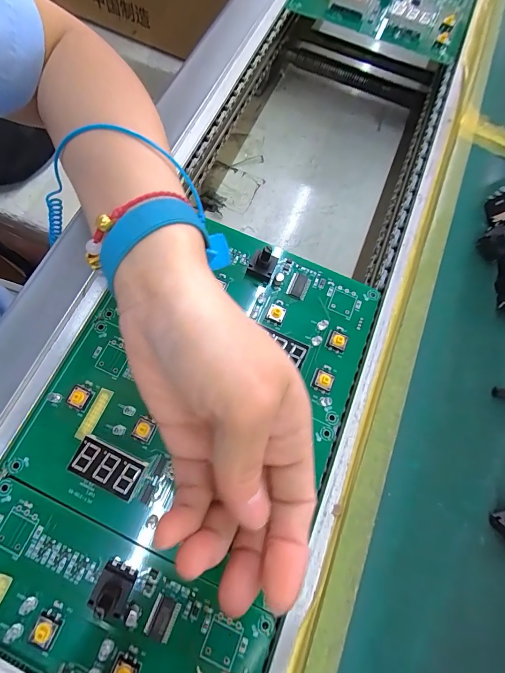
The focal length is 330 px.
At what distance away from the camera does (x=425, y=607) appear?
0.623 feet

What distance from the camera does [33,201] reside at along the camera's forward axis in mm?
474

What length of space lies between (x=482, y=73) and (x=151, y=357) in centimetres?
37.6

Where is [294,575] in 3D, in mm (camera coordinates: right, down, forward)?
(14, 89, 133)

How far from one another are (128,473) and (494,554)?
0.663 feet

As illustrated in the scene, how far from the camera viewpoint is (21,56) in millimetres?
175

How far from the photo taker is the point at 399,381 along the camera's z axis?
21.2cm

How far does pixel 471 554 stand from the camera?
20.1 centimetres

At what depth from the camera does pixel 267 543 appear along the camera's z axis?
0.463ft

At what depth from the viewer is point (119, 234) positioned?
146 millimetres

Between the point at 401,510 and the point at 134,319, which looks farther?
the point at 401,510

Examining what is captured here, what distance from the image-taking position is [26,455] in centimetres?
18.1

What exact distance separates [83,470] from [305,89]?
19.92 inches

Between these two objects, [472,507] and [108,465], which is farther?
[472,507]

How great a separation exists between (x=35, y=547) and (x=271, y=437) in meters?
0.144

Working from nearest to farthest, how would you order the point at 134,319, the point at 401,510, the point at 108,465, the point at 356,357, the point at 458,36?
the point at 134,319 < the point at 108,465 < the point at 401,510 < the point at 356,357 < the point at 458,36

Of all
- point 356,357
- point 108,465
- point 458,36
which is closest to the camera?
point 108,465

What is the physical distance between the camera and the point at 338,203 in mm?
394

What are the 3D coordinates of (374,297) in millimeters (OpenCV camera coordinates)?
(82, -29, 243)

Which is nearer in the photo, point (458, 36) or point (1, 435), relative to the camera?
point (1, 435)

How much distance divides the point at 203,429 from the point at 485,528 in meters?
0.170

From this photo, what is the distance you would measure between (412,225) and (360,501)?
194 millimetres

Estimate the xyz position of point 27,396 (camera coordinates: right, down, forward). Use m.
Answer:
(-0.133, 0.035, 0.184)
